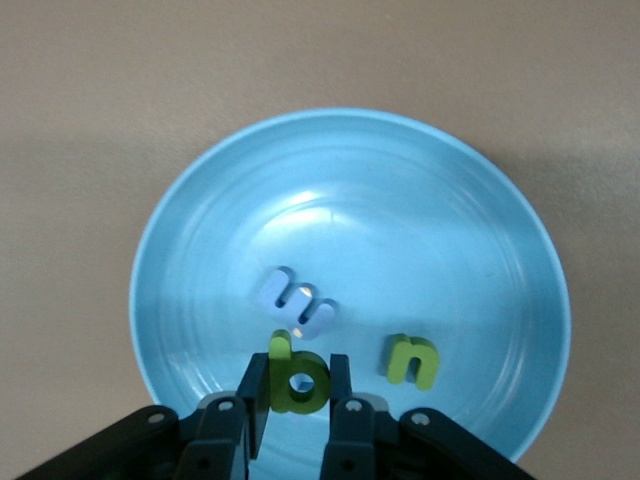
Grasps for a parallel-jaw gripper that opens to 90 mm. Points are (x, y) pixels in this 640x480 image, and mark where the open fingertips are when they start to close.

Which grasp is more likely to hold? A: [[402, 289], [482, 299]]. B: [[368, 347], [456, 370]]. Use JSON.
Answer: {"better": "B", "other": "misses"}

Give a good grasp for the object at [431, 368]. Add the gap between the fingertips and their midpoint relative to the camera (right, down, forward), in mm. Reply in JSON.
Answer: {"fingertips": [[367, 348], [457, 370]], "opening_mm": 46, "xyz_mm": [44, 58, 193]}

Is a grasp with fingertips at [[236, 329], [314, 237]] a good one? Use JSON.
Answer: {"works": true}

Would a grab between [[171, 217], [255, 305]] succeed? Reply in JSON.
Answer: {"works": false, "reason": "slips"}

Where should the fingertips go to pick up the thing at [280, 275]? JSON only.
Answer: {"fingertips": [[272, 336], [324, 268]]}

